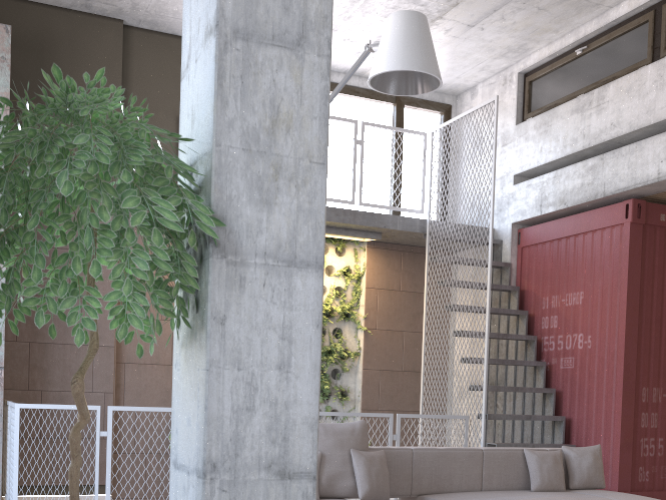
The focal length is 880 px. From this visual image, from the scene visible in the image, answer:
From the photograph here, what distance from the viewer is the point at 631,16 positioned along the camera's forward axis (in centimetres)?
923

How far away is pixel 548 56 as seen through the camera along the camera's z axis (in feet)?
33.8

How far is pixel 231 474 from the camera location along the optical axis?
286cm

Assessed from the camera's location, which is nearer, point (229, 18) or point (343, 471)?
point (229, 18)

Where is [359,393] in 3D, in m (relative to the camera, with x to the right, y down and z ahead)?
(0.32, 1.76, 10.81)

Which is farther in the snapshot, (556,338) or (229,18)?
(556,338)

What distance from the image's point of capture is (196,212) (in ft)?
9.37

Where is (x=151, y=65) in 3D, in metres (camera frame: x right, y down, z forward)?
(-2.00, -1.98, 10.35)

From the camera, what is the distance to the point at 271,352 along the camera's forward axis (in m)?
2.97

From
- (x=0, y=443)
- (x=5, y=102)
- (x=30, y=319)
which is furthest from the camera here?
(x=30, y=319)

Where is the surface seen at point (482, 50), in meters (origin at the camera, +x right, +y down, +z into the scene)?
(1.69, -2.20, 10.56)

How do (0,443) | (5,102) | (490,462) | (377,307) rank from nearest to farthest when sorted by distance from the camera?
(5,102), (490,462), (0,443), (377,307)

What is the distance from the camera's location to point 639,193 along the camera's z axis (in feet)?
29.1

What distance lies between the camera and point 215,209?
2967 mm

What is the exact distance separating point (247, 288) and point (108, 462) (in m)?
5.10

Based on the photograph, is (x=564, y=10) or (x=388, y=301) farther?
(x=388, y=301)

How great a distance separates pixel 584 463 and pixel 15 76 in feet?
22.6

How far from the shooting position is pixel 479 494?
6.30 meters

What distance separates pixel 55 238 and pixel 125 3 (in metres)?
7.13

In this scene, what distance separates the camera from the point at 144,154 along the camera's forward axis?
2797 millimetres

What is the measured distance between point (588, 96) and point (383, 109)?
2902mm

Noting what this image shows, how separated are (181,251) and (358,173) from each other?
8.54 meters

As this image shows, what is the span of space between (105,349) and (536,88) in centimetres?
569
